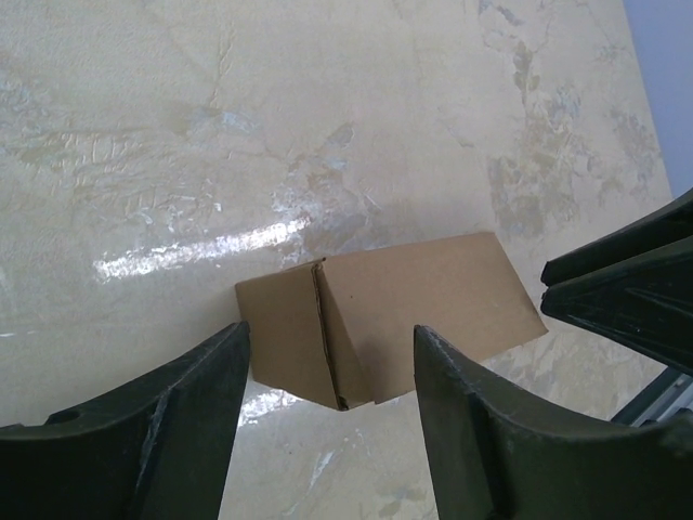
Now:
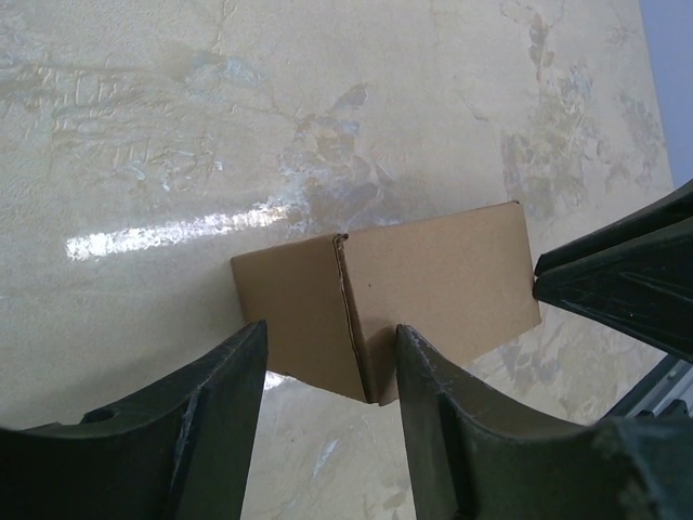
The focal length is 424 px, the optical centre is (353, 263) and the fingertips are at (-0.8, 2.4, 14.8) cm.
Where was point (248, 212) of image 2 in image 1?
[245, 247]
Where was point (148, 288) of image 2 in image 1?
[157, 319]
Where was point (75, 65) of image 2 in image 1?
[91, 129]
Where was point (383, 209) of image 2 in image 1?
[372, 236]
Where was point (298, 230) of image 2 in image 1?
[291, 260]
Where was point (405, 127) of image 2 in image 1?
[391, 159]
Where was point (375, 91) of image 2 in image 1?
[361, 128]
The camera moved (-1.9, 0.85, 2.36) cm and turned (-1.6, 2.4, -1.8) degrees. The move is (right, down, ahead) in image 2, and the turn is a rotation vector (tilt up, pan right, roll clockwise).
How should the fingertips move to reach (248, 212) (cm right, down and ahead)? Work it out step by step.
Match in image 1: (245, 247)
Lens distortion: small
Without the rotation = (245, 247) rotated by (1.6, -2.4, 1.8) degrees = (226, 231)
Parallax in x = 226 - 248 = -22 px
Pixels from centre = 226 - 353 = -127 px
Depth = (focal length × move right - pixels from centre × move ahead) / parallax = (424 × (-1.9) - (-127) × 2.36) / (-22) = (-805.6 - (-299.72)) / (-22) = -505.88 / (-22) = 23.0 cm
Right of the camera = (x - centre x) × depth / focal length = (248 - 353) × 23.0 / 424 = -5.7 cm
Down from the camera = (y - centre y) × depth / focal length = (212 - 263) × 23.0 / 424 = -2.8 cm
From the fingertips = (right, down, depth) - fingertips = (-5.7, -2.8, 23.0) - (-0.8, 2.4, 14.8) = (-4.9, -5.2, 8.2) cm
If I closed now, would that point be between the fingertips? no
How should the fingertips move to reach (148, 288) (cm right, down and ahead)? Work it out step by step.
Match in image 1: (157, 319)
Lens distortion: small
Without the rotation = (157, 319) rotated by (1.6, -2.4, 1.8) degrees = (134, 301)
Parallax in x = 134 - 148 = -14 px
Pixels from centre = 134 - 353 = -219 px
Depth = (focal length × move right - pixels from centre × move ahead) / parallax = (424 × (-1.9) - (-219) × 2.36) / (-14) = (-805.6 - (-516.84)) / (-14) = -288.76 / (-14) = 20.6 cm
Right of the camera = (x - centre x) × depth / focal length = (148 - 353) × 20.6 / 424 = -10.0 cm
Down from the camera = (y - centre y) × depth / focal length = (288 - 263) × 20.6 / 424 = 1.2 cm
From the fingertips = (right, down, depth) - fingertips = (-10.0, 1.2, 20.6) - (-0.8, 2.4, 14.8) = (-9.2, -1.2, 5.8) cm
If I closed now, would that point be between the fingertips? no
